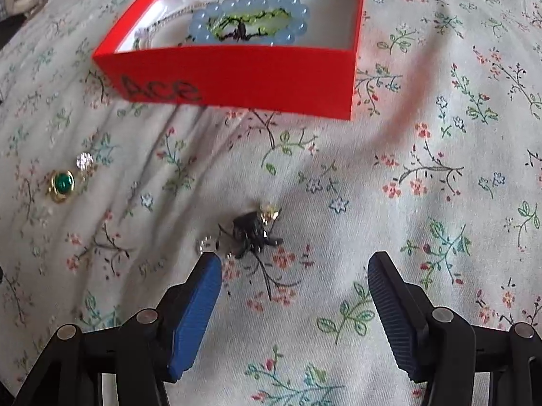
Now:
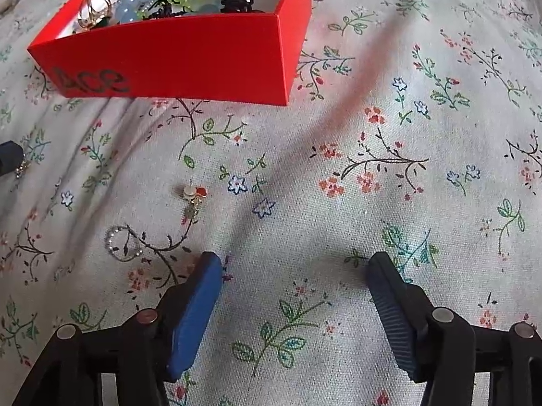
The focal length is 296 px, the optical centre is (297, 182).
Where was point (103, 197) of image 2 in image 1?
[189, 199]
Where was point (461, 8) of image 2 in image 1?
[491, 23]
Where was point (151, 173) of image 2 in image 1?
[236, 178]
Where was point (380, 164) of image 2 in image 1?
[427, 172]
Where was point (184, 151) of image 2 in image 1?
[266, 160]
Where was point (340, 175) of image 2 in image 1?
[398, 181]
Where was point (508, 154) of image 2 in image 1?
[528, 162]
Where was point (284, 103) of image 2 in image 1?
[348, 118]
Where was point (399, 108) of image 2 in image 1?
[441, 124]
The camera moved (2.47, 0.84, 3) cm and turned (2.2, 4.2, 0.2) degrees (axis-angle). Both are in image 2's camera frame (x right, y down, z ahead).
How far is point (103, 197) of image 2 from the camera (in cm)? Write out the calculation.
Match in image 1: (189, 199)
Lens distortion: too large to triangulate
Depth ≈ 13.0 cm
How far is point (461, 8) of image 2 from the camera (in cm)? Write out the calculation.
Match in image 1: (491, 23)
Lens distortion: too large to triangulate
Depth ≈ 20.3 cm
